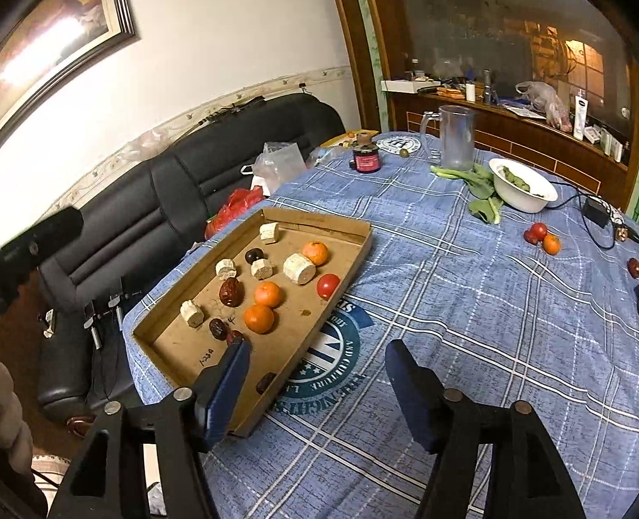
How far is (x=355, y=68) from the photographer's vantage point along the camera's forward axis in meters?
1.206

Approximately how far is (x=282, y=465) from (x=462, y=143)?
1.941ft

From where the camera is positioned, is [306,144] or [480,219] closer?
[480,219]

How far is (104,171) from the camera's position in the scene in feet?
3.054

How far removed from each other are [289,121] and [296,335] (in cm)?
124.2

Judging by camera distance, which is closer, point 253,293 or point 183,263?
point 253,293

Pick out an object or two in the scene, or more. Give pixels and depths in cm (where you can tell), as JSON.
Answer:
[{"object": "blue checked tablecloth", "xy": [466, 321], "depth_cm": 25.1}, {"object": "loose tomato", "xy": [538, 231]}, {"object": "cardboard tray", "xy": [354, 254]}, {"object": "red tomato", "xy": [328, 285], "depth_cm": 29.5}, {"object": "white bowl", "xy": [523, 191], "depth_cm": 31.5}]

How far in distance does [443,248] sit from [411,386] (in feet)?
0.993

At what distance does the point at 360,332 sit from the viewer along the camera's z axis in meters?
0.272

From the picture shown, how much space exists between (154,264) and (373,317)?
42.61 inches

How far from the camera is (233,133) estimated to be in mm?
1106

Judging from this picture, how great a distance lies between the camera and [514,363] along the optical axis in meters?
0.198

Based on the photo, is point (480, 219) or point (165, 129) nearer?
point (480, 219)

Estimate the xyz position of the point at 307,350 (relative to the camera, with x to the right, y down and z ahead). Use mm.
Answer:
(-12, 98, 267)

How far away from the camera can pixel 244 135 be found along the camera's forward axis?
3.695 ft

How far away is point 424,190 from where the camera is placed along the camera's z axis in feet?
1.515

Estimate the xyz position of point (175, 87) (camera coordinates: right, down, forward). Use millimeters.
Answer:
(-742, -918, 970)

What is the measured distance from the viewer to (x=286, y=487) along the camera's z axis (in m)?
0.155
